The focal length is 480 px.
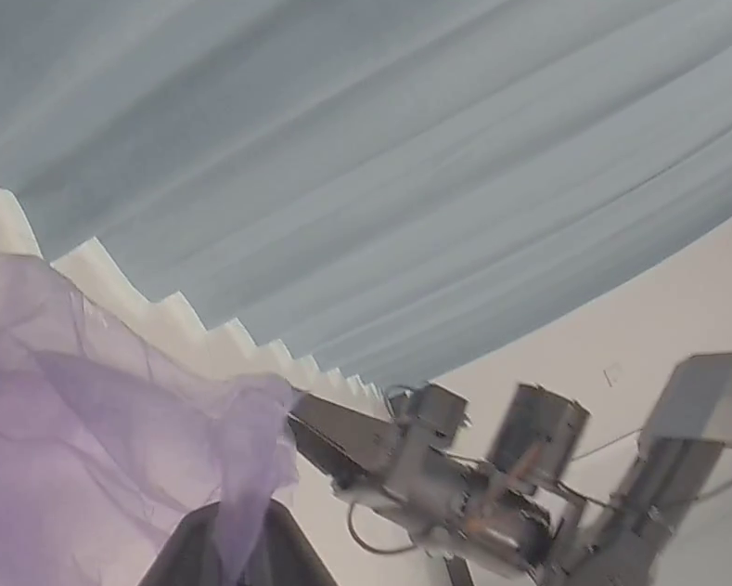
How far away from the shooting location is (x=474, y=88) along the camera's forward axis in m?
0.598

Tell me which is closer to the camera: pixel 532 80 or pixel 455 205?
pixel 532 80

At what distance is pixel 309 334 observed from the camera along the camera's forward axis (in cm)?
116.4

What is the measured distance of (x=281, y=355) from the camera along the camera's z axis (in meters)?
1.192

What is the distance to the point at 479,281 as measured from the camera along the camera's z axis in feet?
4.228

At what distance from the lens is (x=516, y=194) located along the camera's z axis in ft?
3.008

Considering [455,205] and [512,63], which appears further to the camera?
[455,205]

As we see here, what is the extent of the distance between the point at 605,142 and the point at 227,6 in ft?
2.449

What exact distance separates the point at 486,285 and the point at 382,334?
1.027 ft

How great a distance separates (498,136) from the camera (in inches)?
28.55

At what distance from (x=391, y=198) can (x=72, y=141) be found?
0.475 meters

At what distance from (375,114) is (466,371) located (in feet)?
5.666

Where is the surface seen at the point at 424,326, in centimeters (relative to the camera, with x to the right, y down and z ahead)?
(17.2, 9.8, 145.6)

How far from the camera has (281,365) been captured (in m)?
1.215

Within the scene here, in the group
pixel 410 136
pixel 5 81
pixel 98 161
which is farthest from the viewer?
pixel 410 136

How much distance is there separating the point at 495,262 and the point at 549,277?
389 mm

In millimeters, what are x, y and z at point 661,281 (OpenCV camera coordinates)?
(1263, -30, 1995)

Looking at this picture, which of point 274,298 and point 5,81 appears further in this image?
point 274,298

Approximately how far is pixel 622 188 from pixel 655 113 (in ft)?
0.923

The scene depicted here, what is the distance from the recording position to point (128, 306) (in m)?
0.677

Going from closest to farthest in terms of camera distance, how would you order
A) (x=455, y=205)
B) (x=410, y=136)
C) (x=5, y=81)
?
(x=5, y=81) < (x=410, y=136) < (x=455, y=205)

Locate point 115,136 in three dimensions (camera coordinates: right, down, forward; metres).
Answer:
(-0.269, -0.174, 0.464)

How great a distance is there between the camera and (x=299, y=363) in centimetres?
130.7
